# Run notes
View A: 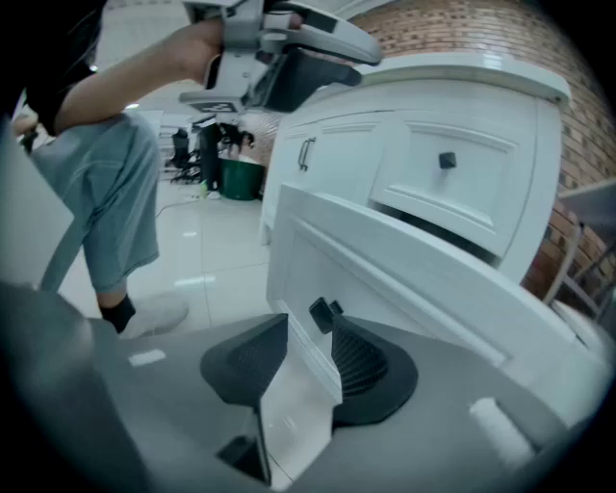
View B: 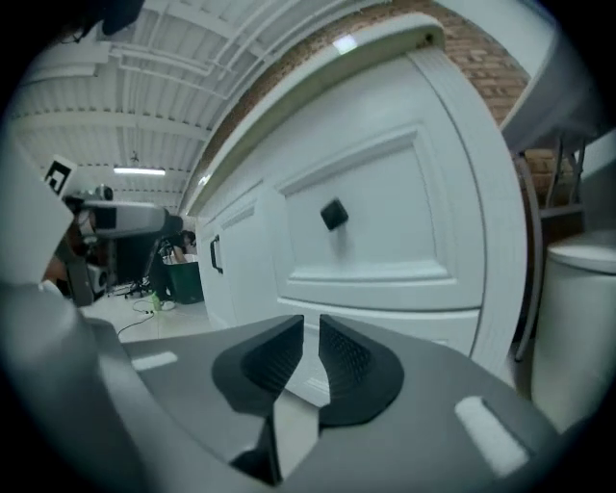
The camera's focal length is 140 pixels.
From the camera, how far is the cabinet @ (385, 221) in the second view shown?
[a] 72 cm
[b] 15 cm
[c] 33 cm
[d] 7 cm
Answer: b
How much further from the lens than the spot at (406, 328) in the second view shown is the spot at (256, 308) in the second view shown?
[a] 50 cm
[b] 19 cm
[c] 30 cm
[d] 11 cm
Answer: b
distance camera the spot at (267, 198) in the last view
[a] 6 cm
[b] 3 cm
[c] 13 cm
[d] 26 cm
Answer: d
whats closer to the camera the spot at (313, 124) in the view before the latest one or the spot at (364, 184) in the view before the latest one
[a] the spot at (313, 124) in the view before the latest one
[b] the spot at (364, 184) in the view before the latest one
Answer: b
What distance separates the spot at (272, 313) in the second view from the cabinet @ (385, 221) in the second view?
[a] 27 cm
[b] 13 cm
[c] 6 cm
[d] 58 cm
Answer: a
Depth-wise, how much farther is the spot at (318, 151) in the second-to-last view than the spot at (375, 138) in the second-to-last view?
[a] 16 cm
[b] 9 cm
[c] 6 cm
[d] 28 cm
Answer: a
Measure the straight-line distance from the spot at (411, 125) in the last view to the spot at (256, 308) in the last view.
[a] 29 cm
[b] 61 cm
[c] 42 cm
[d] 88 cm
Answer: c
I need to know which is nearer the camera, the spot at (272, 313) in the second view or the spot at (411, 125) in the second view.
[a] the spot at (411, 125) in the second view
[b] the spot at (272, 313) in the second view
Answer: a
